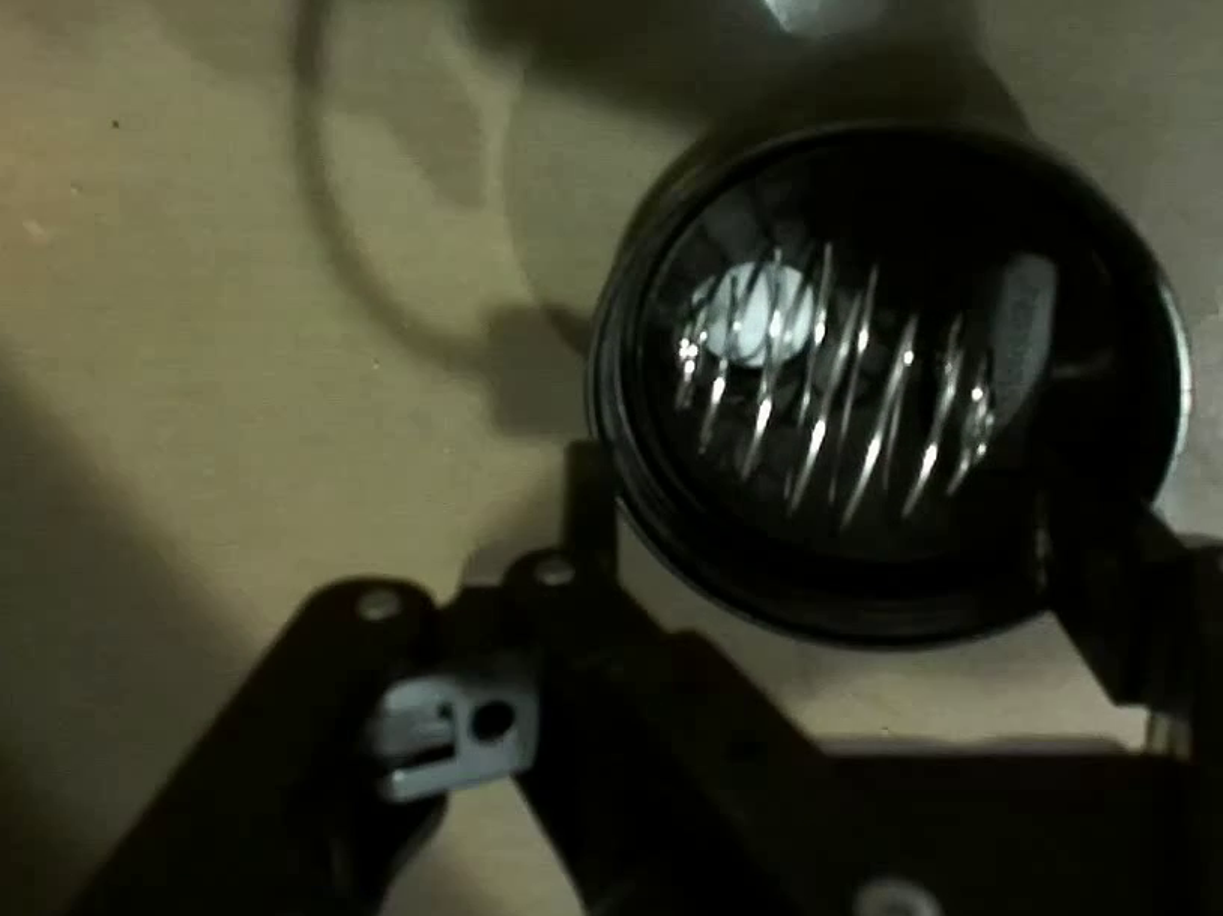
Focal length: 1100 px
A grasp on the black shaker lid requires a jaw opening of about 3.7 inches.
